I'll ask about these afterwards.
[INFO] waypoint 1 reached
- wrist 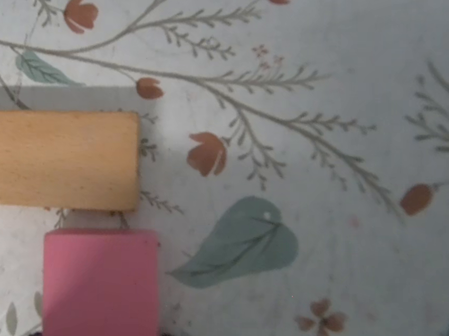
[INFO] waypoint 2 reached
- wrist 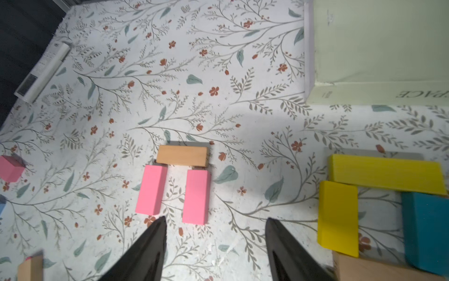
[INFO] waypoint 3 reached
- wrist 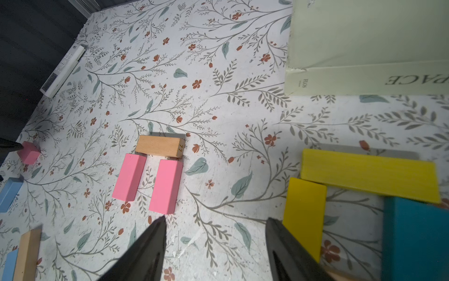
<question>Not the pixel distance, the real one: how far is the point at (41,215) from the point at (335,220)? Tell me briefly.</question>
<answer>Roughly 456 mm in a straight line.</answer>
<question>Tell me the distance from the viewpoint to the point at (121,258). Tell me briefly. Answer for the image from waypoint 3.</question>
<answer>The point at (121,258) sits about 60 mm away.</answer>
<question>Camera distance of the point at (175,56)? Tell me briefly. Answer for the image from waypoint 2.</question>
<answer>About 300 mm.</answer>
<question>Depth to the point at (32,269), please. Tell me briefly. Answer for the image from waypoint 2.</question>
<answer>That's 227 mm.</answer>
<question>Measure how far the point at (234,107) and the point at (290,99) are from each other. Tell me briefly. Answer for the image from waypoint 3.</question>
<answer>Roughly 70 mm.</answer>
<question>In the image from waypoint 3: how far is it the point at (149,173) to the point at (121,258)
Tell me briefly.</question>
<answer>Best guess: 182 mm.</answer>
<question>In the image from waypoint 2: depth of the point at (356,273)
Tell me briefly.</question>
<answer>Looks like 142 mm.</answer>
